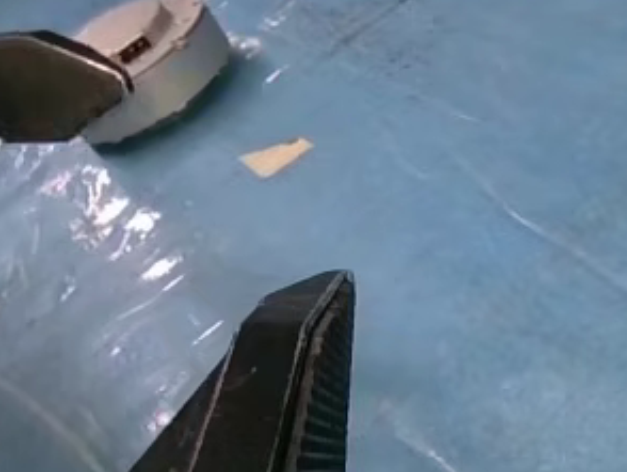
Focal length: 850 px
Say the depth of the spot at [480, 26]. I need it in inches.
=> 14.7 in.
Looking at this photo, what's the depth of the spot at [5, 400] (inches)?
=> 13.1 in.
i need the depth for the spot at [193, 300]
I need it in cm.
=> 32.2 cm.
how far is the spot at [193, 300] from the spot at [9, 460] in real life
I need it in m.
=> 0.082 m.
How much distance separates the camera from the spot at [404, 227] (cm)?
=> 29.5 cm.
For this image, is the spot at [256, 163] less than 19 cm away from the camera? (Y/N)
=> N.
